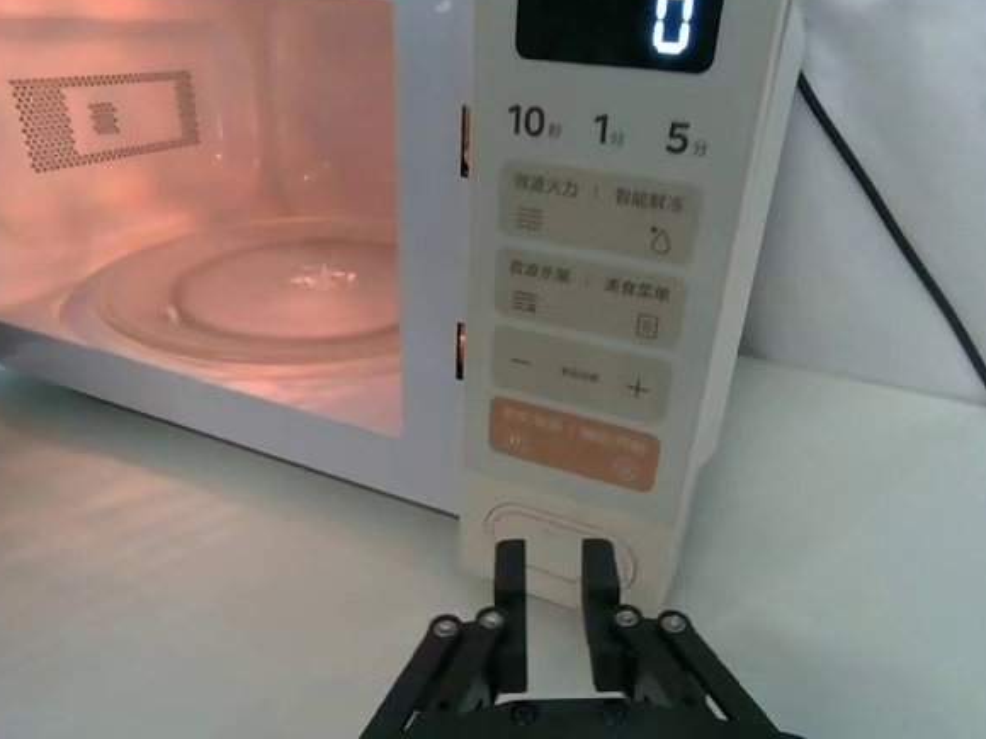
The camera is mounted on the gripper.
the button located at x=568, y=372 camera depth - 21 cm.
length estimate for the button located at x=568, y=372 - 6 cm.
